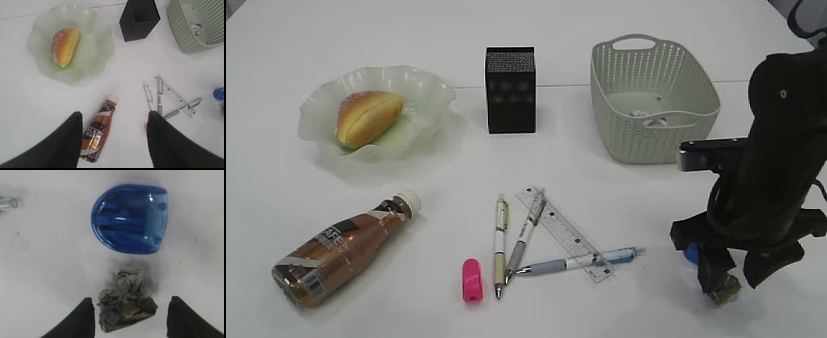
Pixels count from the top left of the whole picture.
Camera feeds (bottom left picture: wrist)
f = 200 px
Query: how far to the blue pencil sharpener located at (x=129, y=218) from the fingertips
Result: 50 mm
